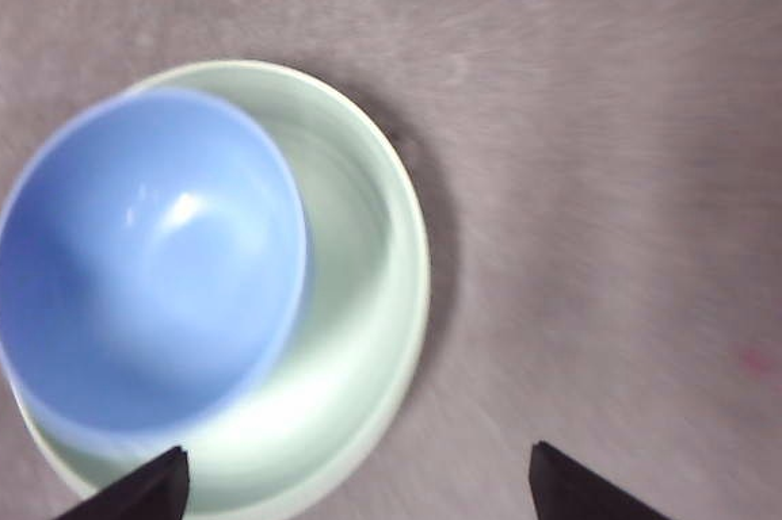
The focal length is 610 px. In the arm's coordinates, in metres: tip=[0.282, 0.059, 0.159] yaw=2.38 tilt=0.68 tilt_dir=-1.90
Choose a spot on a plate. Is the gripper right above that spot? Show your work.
Plate: at (362, 266)
Going straight down, the gripper lands at: (466, 465)
Offset right in the picture ~ -0.041 m
Offset up in the picture ~ 0.085 m
Picture right, in the arm's axes = (cos(yaw), sin(yaw)) = (cos(2.38), sin(2.38)) = (-0.724, 0.690)
Picture up, in the arm's axes = (-sin(yaw), cos(yaw)) = (-0.690, -0.724)
Move = offset right * picture right + offset up * picture up = -0.041 * (-0.724, 0.690) + 0.085 * (-0.690, -0.724) = (-0.029, -0.090) m
Goal = tip + move = (0.282, 0.059) + (-0.029, -0.090) = (0.253, -0.031) m
Length of the move = sqrt((-0.029)**2 + (-0.090)**2) = 0.095 m
Lined up (within 0.02 m)? 0.095 >= 0.02, so no
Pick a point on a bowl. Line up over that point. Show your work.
Bowl: at (147, 266)
Going straight down, the gripper lands at: (466, 465)
Offset right in the picture ~ -0.151 m
Offset up in the picture ~ 0.094 m
Picture right, in the arm's axes = (cos(yaw), sin(yaw)) = (cos(2.38), sin(2.38)) = (-0.724, 0.690)
Picture up, in the arm's axes = (-sin(yaw), cos(yaw)) = (-0.690, -0.724)
Move = offset right * picture right + offset up * picture up = -0.151 * (-0.724, 0.690) + 0.094 * (-0.690, -0.724) = (0.044, -0.172) m
Goal = tip + move = (0.282, 0.059) + (0.044, -0.172) = (0.326, -0.113) m
Length of the move = sqrt(0.044**2 + (-0.172)**2) = 0.178 m
Lined up before the move (within 0.02 m)? 0.178 >= 0.02, so no
